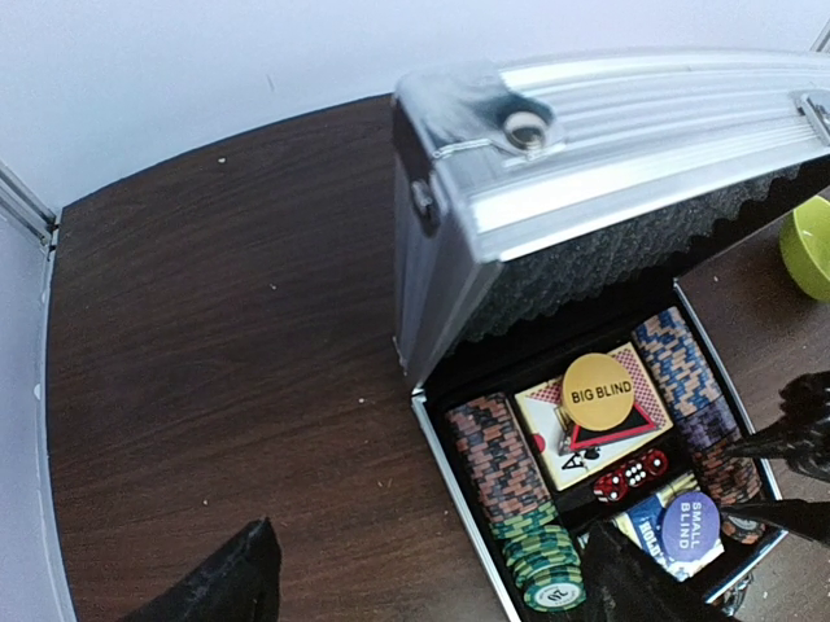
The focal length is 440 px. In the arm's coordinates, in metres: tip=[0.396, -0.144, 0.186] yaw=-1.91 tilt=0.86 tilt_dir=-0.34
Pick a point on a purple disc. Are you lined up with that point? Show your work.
Purple disc: pixel (690, 530)
Where the gripper would land if it went straight down: (429, 527)
Gap right in the picture ≈ 0.164 m
Gap up in the picture ≈ -0.015 m
Picture right, in the arm's axes = (cos(yaw), sin(yaw)) = (cos(-1.91), sin(-1.91)) = (-0.333, -0.943)
Picture up, in the arm's axes = (-sin(yaw), cos(yaw)) = (0.943, -0.333)
Move = gap right × picture right + gap up × picture up = 0.164 × (-0.333, -0.943) + (-0.015) × (0.943, -0.333) = (-0.069, -0.150) m
Target = tip + move = (0.396, -0.144) + (-0.069, -0.150) = (0.327, -0.294) m
Distance to move = √((-0.069)² + (-0.150)²) = 0.165 m
Lined up (within 0.02 m)? 0.165 ≥ 0.02, so no
